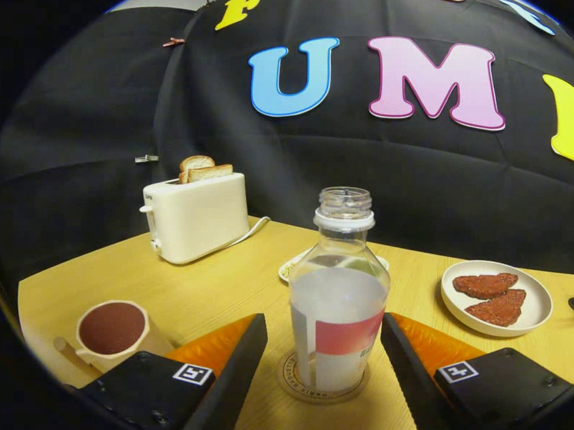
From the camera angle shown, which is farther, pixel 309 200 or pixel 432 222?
pixel 309 200

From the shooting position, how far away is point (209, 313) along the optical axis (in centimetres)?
27.4

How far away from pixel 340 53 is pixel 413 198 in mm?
499

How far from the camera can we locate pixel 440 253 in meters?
0.482

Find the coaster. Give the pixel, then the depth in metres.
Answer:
[322, 393], 0.133 metres

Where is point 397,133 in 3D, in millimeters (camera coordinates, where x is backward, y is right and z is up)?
(-476, 249, 223)

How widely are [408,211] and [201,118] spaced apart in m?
0.810

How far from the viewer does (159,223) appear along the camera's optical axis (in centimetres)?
39.0

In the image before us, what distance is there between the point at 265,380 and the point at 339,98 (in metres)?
0.649

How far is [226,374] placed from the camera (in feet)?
0.241

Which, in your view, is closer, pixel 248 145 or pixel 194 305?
pixel 194 305

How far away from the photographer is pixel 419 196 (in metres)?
0.484

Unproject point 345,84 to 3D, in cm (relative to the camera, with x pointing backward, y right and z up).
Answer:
(-50.5, 13.4, 39.1)

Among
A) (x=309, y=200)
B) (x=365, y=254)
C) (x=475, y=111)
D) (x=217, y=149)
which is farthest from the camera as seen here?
(x=217, y=149)

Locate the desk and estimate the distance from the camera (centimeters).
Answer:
[207,285], 34.6 centimeters

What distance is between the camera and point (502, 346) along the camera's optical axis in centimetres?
14.0

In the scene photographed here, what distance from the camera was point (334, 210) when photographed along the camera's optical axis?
0.105 metres

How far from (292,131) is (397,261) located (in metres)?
0.472

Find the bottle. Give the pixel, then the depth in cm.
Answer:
[338,299], 10.0 cm

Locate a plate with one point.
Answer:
[532, 313]

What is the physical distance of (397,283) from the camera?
12.31 inches
